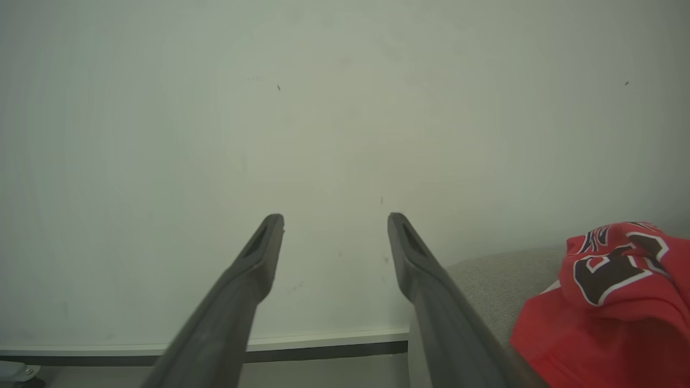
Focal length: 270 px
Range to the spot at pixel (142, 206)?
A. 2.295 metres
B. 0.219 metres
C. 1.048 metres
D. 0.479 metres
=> D
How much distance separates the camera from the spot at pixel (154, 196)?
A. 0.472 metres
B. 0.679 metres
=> A
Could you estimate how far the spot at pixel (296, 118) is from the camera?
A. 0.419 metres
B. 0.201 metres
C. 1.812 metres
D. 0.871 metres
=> A
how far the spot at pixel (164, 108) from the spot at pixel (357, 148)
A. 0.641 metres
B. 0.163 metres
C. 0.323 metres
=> C
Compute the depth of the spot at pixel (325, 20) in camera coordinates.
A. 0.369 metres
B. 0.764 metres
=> A
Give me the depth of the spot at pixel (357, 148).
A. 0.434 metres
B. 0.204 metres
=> A
